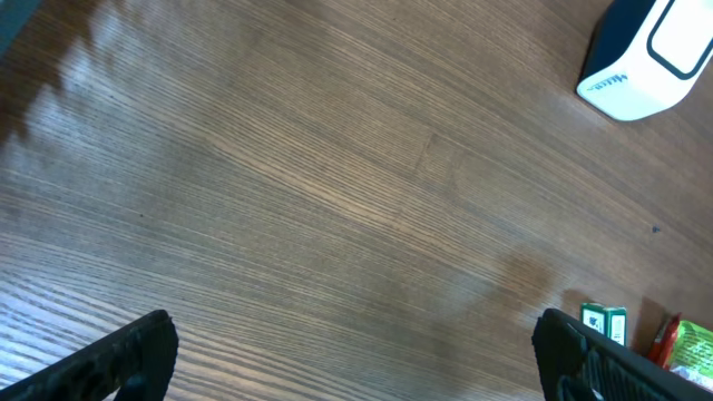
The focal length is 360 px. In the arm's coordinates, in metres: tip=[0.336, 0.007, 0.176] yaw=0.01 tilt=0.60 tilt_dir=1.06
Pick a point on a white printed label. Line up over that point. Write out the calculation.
White printed label: pixel (617, 319)
Where the gripper would land: (274, 259)
Error right in the image ≈ 0.328 m
Error up in the image ≈ -0.063 m
Image right, in the arm's axes = (cos(yaw), sin(yaw)) = (cos(0.01), sin(0.01)) = (1.000, 0.010)
Image up, in the arm's axes = (-sin(yaw), cos(yaw)) = (-0.010, 1.000)
Move = error right × image right + error up × image up = 0.328 × (1.000, 0.010) + (-0.063) × (-0.010, 1.000) = (0.329, -0.060) m
Goal = tip + move = (0.336, 0.007) + (0.329, -0.060) = (0.665, -0.053) m
Distance to move = √(0.329² + (-0.060)²) = 0.334 m
Lined up already (within 0.02 m)? 0.334 ≥ 0.02, so no
